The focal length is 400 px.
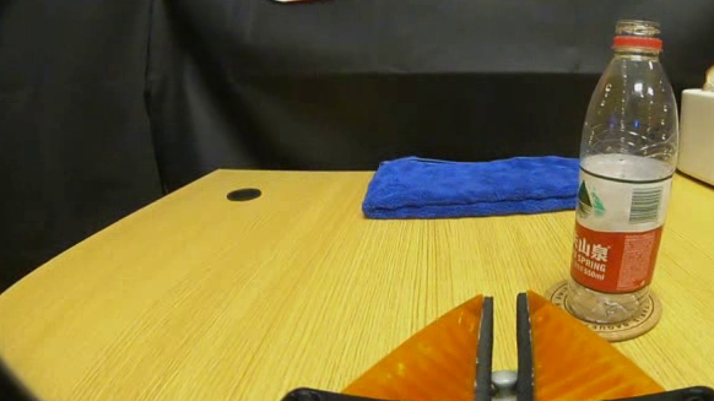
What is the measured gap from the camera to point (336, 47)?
2.024 feet

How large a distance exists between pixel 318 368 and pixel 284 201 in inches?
13.27

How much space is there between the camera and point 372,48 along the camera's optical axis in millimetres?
598

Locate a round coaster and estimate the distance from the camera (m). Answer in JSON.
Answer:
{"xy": [627, 329], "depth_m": 0.201}

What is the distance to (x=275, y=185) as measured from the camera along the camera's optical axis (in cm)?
61.4

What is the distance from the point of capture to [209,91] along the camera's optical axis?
0.748 metres

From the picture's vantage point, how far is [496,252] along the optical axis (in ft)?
1.153

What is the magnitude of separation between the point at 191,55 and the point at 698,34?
97.5 centimetres

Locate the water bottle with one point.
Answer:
[625,169]

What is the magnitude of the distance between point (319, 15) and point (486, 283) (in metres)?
0.562

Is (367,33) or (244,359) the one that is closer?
(244,359)

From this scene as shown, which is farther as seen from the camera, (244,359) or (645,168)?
(244,359)

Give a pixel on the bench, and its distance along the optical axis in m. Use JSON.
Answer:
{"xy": [221, 304], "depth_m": 0.304}

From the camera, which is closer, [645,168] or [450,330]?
[450,330]

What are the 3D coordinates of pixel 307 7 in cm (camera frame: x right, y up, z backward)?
(-11.5, 36.7, -61.9)

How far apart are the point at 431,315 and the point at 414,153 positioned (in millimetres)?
413

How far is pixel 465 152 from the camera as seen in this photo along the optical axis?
0.612 metres

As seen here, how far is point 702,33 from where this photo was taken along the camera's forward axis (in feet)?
1.300

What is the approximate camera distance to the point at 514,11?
0.508 metres

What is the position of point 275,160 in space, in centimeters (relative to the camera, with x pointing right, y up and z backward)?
(-15.8, 8.0, -73.9)
